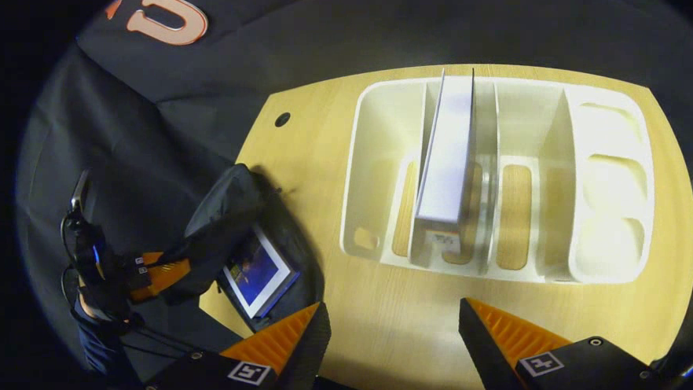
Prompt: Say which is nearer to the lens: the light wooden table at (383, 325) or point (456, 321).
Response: point (456, 321)

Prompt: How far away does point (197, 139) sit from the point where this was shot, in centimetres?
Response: 85.6

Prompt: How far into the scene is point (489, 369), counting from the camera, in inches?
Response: 2.7

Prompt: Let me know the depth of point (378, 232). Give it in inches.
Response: 14.8

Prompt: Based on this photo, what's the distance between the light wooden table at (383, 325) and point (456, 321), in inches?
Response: 4.5

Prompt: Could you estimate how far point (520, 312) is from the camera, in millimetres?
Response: 247

